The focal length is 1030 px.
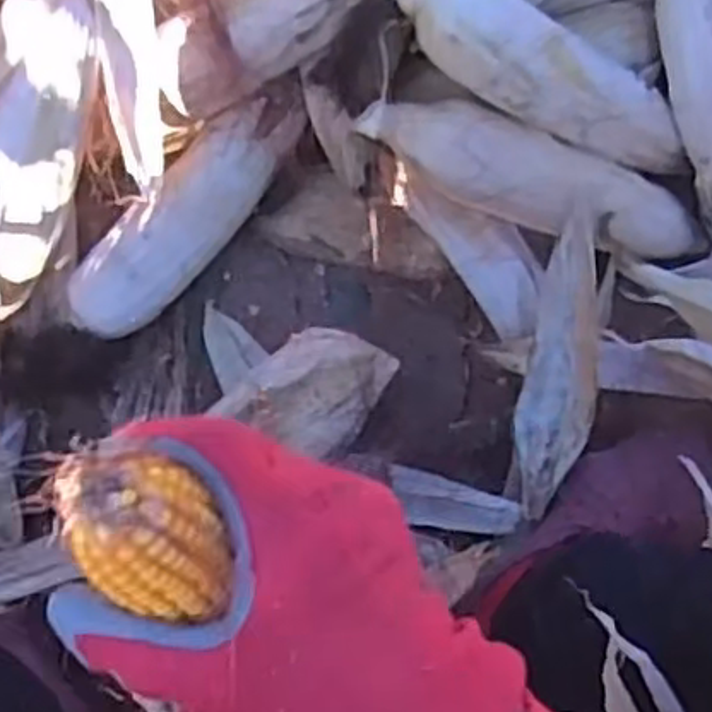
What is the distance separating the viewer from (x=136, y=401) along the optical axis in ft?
2.216

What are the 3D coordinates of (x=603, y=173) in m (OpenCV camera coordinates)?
(0.156, -0.113, 0.651)

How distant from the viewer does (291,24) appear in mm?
613

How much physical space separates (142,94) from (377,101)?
0.143 m

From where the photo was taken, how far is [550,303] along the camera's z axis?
0.665 meters

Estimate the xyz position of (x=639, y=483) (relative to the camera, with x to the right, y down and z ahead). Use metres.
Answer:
(0.177, 0.080, 0.633)

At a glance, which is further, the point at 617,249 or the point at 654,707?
the point at 617,249

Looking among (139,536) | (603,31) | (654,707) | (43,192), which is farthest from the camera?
(603,31)

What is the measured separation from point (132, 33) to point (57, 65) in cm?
5.0

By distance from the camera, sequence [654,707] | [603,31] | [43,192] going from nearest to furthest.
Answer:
[654,707] < [43,192] < [603,31]

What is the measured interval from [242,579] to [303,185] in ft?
1.375

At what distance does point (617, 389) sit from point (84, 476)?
47.3cm

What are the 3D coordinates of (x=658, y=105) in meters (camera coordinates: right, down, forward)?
(0.191, -0.157, 0.657)

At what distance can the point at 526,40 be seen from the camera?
0.603 meters

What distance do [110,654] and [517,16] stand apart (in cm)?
44.3

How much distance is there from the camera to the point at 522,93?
62.1cm

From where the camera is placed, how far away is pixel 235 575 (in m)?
0.303

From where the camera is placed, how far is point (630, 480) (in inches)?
24.92

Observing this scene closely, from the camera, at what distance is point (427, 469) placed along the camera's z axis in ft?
2.192

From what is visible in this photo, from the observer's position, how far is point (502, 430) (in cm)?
68.5

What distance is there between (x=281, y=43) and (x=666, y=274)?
0.284 metres

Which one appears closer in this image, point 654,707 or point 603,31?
point 654,707
